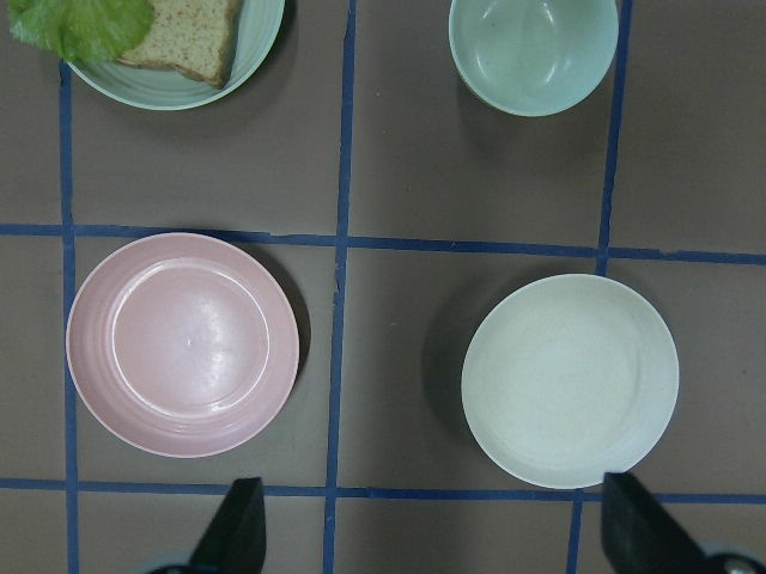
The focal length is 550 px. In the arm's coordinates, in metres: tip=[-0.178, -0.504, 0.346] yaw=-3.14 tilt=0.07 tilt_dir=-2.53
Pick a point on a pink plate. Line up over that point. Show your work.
Pink plate: pixel (182, 331)
Going straight down, the gripper lands at: (381, 322)
Gap right in the picture ≈ -0.182 m
Gap up in the picture ≈ -0.003 m
Picture right, in the arm's axes = (cos(yaw), sin(yaw)) = (cos(-3.14), sin(-3.14)) = (-1.000, -0.002)
Picture up, in the arm's axes = (-sin(yaw), cos(yaw)) = (0.002, -1.000)
Move = gap right * picture right + gap up * picture up = -0.182 * (-1.000, -0.002) + (-0.003) * (0.002, -1.000) = (0.182, 0.003) m
Goal = tip + move = (-0.178, -0.504) + (0.182, 0.003) = (0.004, -0.501) m
Distance to move = sqrt(0.182^2 + 0.003^2) = 0.182 m
Lined up to begin with (within 0.02 m)? 0.182 >= 0.02, so no
